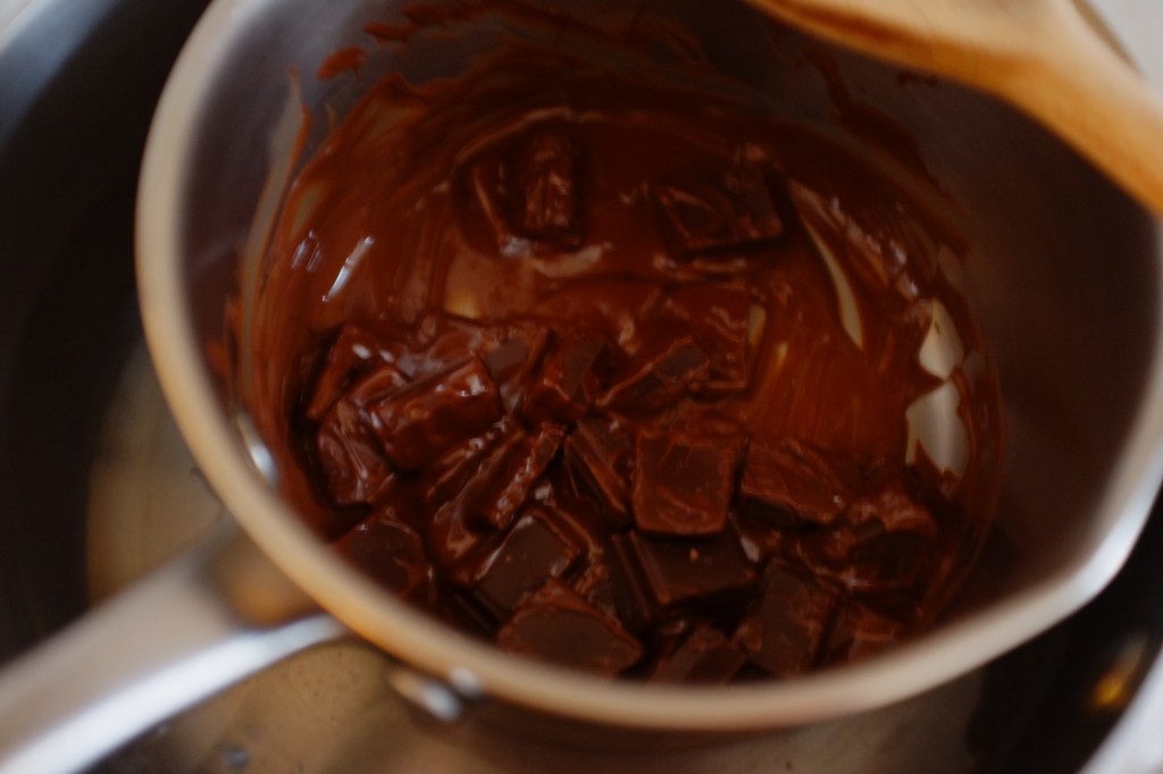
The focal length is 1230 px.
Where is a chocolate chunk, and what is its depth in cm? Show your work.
Location: (568, 632)
Endpoints: (512, 616), (641, 655)
Apparent span = √((641 - 512)² + (655 - 616)²) = 135 px
Physical span ≈ 2.3 cm
Depth = focal length · physical span / apparent span = 1230 · 2.3 / 135 = 21.0 cm
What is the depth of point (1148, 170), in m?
0.193
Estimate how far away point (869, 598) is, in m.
0.238
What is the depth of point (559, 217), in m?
0.259
